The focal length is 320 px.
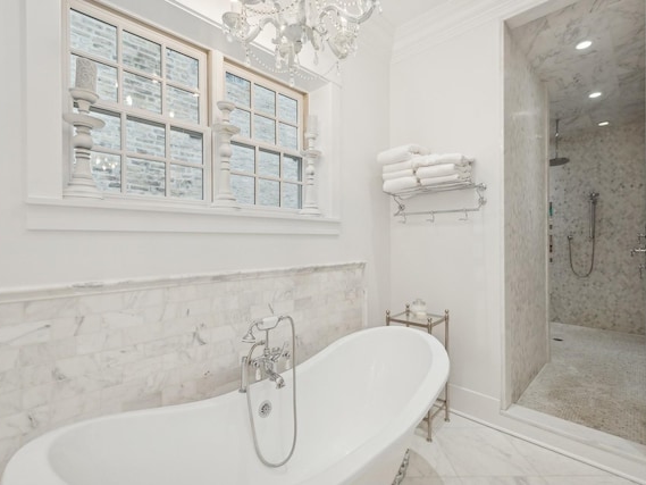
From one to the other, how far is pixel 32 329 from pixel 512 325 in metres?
2.52

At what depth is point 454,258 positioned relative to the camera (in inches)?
89.1

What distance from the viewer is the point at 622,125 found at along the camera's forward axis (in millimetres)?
3799

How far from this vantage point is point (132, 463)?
1091 mm

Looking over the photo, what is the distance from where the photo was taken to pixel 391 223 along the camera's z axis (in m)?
2.63

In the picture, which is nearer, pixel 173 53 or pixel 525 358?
pixel 173 53

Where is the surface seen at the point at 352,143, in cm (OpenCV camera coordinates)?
(21, -71, 231)

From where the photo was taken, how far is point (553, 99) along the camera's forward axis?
10.2 feet

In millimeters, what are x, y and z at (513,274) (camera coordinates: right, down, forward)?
(1320, 219, 2201)

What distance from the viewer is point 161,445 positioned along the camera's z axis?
1.16m

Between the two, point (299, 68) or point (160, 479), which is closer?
point (160, 479)

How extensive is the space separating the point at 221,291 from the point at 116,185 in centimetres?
67

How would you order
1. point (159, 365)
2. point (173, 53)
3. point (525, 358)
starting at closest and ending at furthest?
point (159, 365), point (173, 53), point (525, 358)

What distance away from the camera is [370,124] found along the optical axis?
2.45m

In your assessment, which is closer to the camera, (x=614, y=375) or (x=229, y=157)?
(x=229, y=157)

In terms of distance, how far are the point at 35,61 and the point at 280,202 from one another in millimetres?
1294

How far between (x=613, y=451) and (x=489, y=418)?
61 cm

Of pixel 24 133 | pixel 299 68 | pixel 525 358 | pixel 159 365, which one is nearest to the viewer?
pixel 24 133

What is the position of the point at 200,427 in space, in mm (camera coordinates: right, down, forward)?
(-476, 719, 1259)

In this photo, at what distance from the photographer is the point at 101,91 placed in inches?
56.1

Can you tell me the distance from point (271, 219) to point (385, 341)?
3.29 ft

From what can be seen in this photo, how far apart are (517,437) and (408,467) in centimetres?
77

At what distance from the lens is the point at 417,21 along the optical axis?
7.73 ft
